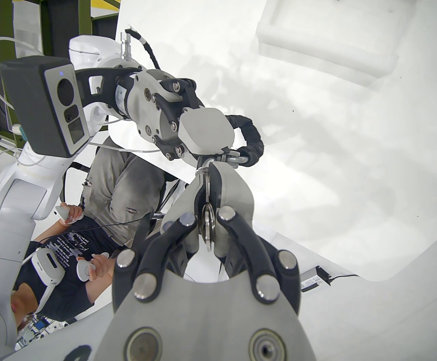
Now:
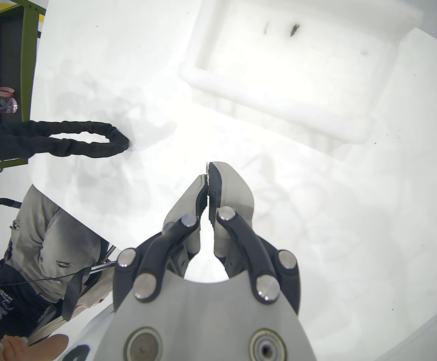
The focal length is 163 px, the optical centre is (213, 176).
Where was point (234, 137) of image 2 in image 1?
[292, 79]
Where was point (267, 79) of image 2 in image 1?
[320, 31]
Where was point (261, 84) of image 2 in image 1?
[316, 35]
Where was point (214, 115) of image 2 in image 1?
[277, 63]
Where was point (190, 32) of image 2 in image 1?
out of view
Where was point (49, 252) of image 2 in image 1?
[119, 201]
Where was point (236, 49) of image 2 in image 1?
[296, 10]
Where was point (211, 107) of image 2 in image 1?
[274, 57]
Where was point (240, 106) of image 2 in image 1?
[298, 54]
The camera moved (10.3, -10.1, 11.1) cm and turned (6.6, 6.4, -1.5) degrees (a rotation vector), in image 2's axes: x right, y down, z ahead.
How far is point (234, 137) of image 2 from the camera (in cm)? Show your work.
Same point in image 1: (292, 79)
Lens distortion: too large to triangulate
Depth by eye ≈ 26.5 cm
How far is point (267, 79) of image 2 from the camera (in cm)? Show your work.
Same point in image 1: (320, 31)
Lens distortion: too large to triangulate
Depth by eye ≈ 22.1 cm
